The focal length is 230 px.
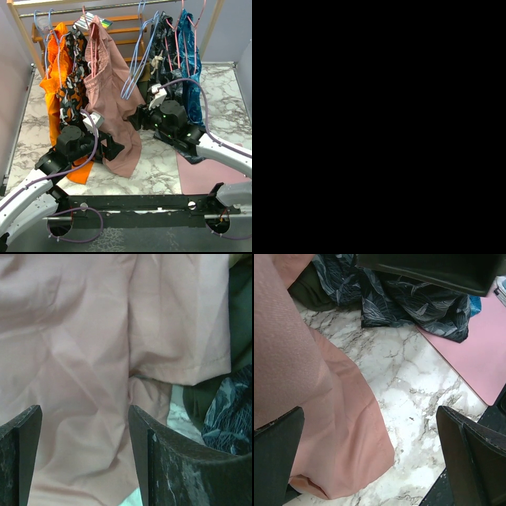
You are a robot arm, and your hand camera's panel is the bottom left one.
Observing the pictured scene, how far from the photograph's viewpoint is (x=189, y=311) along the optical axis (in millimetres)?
229

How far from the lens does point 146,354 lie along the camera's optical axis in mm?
302

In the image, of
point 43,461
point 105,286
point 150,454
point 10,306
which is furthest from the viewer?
point 43,461

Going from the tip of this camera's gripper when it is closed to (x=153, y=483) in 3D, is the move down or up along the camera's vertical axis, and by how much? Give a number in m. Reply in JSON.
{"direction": "down", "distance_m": 0.019}

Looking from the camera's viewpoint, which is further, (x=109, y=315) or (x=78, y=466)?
(x=78, y=466)

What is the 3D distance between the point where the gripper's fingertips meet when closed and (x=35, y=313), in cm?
14.3

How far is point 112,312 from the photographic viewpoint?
283 mm

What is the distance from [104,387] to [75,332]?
79mm

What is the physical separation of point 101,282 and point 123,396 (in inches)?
5.74

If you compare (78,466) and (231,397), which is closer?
(231,397)

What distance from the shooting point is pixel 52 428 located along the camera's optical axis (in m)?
0.288

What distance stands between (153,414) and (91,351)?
12.8 centimetres

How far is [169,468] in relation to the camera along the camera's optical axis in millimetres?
71

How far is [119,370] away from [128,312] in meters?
0.076

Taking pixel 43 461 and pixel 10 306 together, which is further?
pixel 43 461

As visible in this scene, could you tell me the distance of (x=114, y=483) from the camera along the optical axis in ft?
1.053

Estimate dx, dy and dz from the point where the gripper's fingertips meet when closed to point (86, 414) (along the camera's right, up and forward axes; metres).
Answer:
(-0.028, -0.027, 0.162)

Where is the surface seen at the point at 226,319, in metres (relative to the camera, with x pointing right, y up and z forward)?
(0.090, 0.055, 0.220)

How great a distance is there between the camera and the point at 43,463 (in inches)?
12.25

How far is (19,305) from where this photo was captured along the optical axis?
8.47 inches

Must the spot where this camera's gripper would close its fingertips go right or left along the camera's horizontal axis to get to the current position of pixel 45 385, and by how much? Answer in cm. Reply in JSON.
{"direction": "left", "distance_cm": 7.3}

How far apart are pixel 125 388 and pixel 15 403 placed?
14.3 centimetres

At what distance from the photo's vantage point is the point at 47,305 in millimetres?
239

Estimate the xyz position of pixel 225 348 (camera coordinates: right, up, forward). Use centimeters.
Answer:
(9.1, 2.9, 22.7)

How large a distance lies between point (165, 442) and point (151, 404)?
0.249m

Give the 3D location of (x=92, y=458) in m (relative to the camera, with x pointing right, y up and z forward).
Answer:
(-0.047, -0.108, 0.311)

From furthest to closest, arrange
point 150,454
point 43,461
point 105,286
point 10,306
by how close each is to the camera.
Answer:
1. point 43,461
2. point 105,286
3. point 10,306
4. point 150,454
